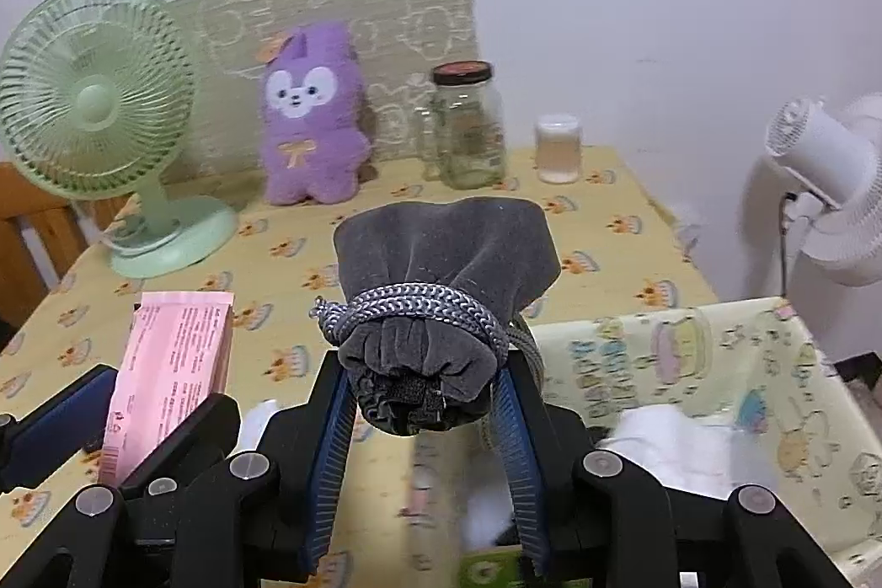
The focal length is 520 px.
nearer the camera, the fabric storage bin at (x=743, y=364) or the grey drawstring pouch at (x=419, y=371): The grey drawstring pouch.
the grey drawstring pouch at (x=419, y=371) breadth: 5.4 cm.
measured distance the fabric storage bin at (x=743, y=364) to the grey drawstring pouch at (x=419, y=371): 23.6 cm.
